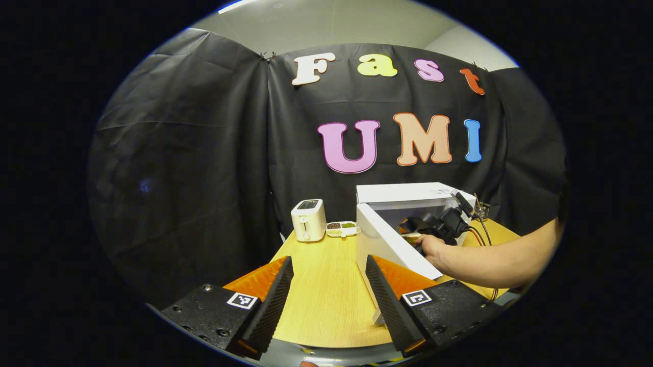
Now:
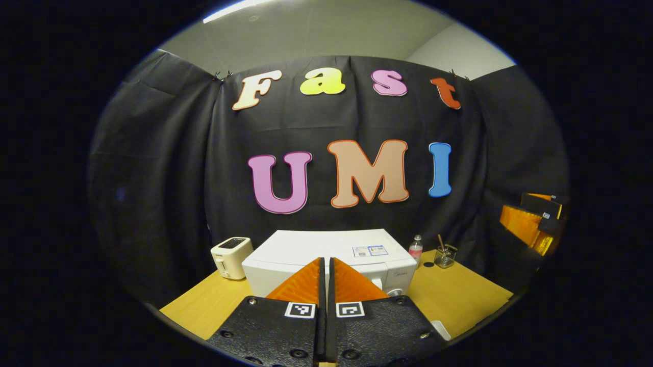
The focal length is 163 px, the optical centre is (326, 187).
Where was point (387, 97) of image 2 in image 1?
[430, 82]
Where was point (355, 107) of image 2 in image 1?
[408, 88]
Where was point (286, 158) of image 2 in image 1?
[357, 125]
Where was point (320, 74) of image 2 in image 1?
[372, 59]
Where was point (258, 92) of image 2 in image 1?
[316, 70]
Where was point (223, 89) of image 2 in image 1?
[272, 68]
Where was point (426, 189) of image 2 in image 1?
[463, 155]
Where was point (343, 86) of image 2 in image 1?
[395, 71]
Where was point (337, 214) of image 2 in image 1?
[400, 172]
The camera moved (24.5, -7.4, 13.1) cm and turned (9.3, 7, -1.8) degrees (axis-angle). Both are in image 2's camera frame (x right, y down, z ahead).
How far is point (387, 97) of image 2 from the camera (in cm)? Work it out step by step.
In image 1: (430, 82)
Lens distortion: too large to triangulate
Depth by eye ≈ 65.9 cm
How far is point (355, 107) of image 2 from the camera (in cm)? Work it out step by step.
In image 1: (408, 88)
Lens distortion: too large to triangulate
Depth by eye ≈ 68.5 cm
